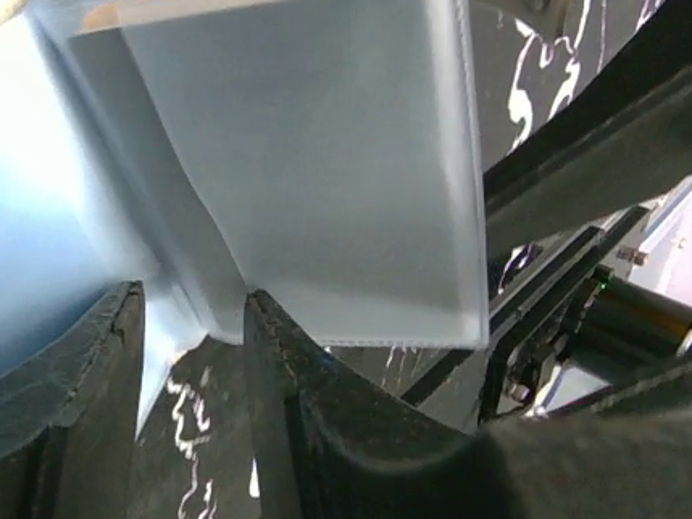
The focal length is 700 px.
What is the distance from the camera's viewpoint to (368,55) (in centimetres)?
9.8

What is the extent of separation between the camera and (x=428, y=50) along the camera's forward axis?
0.320ft

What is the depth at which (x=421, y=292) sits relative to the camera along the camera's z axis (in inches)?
5.41

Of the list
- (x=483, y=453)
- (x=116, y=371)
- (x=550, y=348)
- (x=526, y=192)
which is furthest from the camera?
(x=550, y=348)

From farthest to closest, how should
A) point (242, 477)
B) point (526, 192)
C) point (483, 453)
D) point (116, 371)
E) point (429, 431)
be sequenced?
1. point (242, 477)
2. point (526, 192)
3. point (116, 371)
4. point (429, 431)
5. point (483, 453)

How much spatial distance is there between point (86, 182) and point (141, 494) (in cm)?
10.4

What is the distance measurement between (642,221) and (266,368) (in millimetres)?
485

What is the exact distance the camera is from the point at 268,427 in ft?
0.316

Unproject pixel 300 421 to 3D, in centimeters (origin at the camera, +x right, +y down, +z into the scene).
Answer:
(-0.5, 1.8, 7.9)

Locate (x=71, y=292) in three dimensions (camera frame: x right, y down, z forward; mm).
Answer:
(-50, 6, 121)

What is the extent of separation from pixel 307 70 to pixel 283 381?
0.145ft

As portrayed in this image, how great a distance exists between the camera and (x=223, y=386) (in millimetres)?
196

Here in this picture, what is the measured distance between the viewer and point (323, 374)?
9.6cm

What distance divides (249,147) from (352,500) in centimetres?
7.3

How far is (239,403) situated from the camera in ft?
0.677

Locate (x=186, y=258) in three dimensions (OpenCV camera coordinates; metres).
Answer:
(-0.031, 0.000, 0.134)

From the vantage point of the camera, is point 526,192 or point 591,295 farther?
point 591,295

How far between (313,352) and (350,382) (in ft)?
0.039

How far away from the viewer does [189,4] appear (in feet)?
0.315

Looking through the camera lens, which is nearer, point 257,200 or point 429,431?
point 429,431

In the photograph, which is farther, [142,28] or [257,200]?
[257,200]

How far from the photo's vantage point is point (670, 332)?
17.53 inches

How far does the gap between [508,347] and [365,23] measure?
0.328 meters
